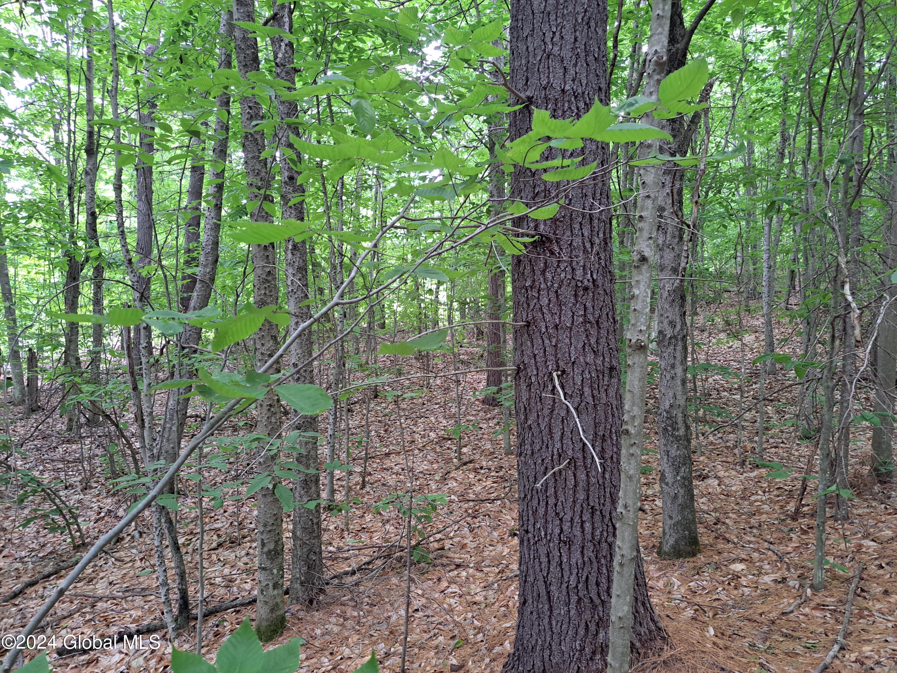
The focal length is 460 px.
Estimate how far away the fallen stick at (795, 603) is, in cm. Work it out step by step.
Edges: (810, 584), (782, 615)
Actual size ≈ 28.9 cm
Size in the image = sqrt((810 - 782)^2 + (615 - 584)^2) = 42 px
Depth = focal length * actual size / size in the image = 460 * 28.9 / 42 = 316.5 cm
